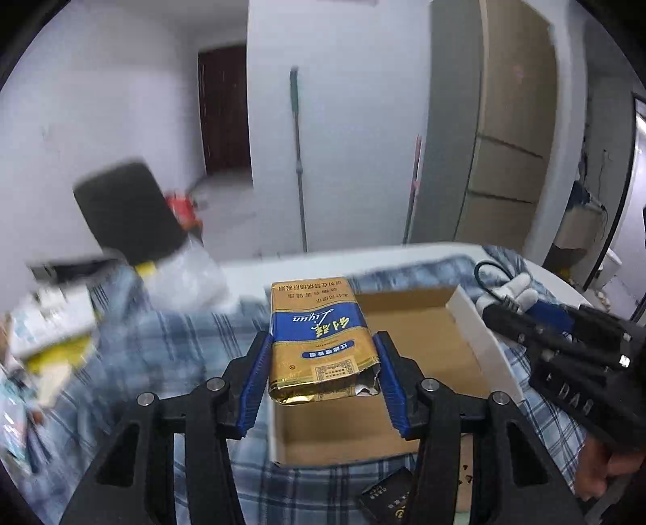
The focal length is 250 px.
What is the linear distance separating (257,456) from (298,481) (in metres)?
0.042

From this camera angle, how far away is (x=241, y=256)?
5.900 ft

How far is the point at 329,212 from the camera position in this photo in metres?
1.395

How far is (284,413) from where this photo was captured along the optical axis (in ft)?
0.681

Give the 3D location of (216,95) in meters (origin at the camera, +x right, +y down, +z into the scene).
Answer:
(-1.612, -2.683, 2.788)

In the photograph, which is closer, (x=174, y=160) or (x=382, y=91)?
(x=382, y=91)

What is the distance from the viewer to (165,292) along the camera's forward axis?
267 mm

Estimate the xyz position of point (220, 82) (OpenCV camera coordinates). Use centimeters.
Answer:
(-153.8, -284.7, 267.1)

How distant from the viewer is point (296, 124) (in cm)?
108.5

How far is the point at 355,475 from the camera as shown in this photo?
6.41 inches

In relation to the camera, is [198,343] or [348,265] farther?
[348,265]

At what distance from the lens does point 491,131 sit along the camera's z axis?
2.278ft

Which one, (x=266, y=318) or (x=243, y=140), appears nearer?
(x=266, y=318)

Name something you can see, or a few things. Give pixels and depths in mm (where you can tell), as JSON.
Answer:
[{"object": "open cardboard box", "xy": [477, 339], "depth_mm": 256}, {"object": "black chair", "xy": [129, 209], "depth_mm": 614}, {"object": "small black pack", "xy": [388, 500]}]

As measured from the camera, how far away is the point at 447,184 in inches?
40.81

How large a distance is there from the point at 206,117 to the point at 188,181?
1154 millimetres

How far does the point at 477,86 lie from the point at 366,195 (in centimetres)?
86.7

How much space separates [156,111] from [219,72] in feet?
4.881
